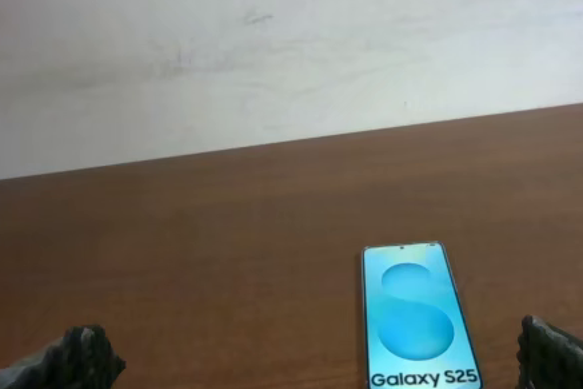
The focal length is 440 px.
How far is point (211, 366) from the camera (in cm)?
30.3
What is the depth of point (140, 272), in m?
0.406
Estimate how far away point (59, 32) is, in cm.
54.0
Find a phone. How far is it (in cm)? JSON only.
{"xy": [423, 372], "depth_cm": 27.0}
